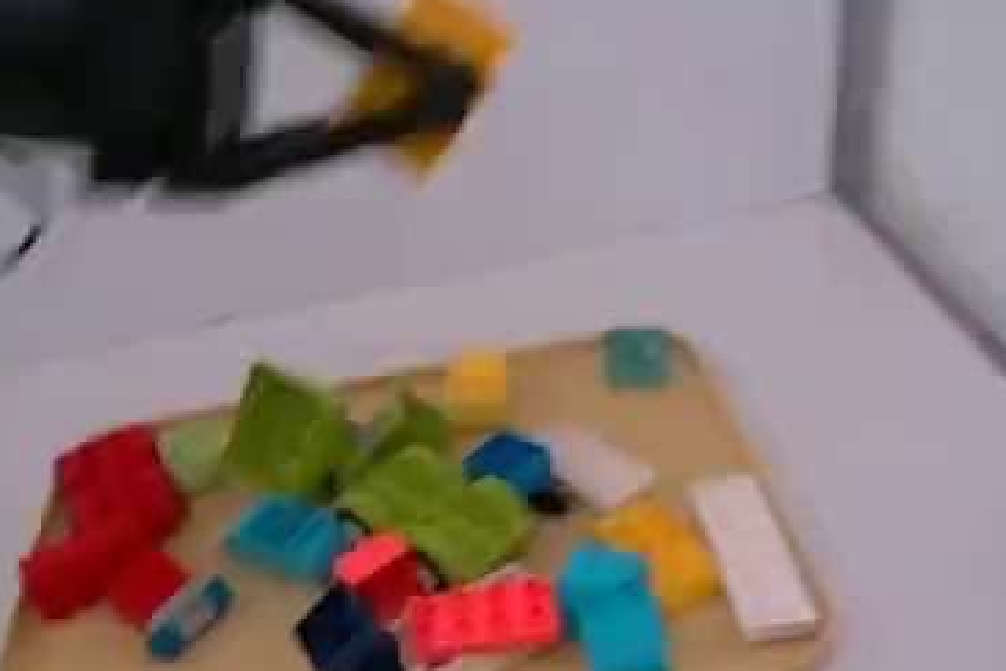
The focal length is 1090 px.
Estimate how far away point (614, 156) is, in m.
0.724
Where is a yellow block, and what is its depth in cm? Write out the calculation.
Location: (684, 572)
Opposite edges: (625, 509), (707, 599)
Size in the image = √((707 - 625)² + (599 - 509)²) = 122 px
Physical size ≈ 5.7 cm
Distance = focal length · physical size / size in the image = 1090 · 5.7 / 122 = 50.9 cm
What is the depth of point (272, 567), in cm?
54.3
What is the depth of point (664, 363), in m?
0.610
